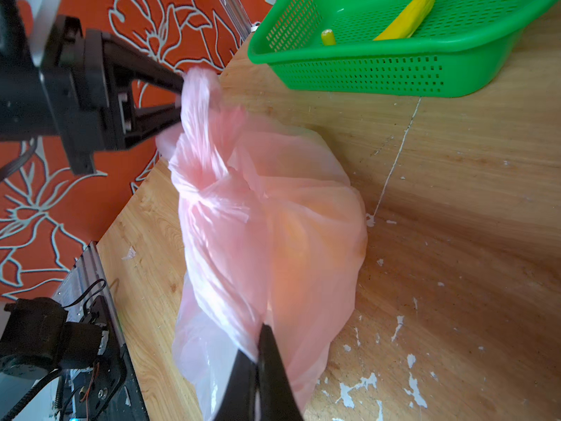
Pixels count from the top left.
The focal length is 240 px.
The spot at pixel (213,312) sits 0.096 metres from the camera.
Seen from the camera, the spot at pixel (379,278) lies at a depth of 0.249 metres.
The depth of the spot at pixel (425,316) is 0.220 metres.
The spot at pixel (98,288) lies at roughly 0.475 metres from the camera.
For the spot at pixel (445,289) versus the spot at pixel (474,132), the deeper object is the spot at pixel (474,132).
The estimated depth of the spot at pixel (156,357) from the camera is 0.331 metres.
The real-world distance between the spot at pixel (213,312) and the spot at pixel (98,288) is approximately 0.541 metres.
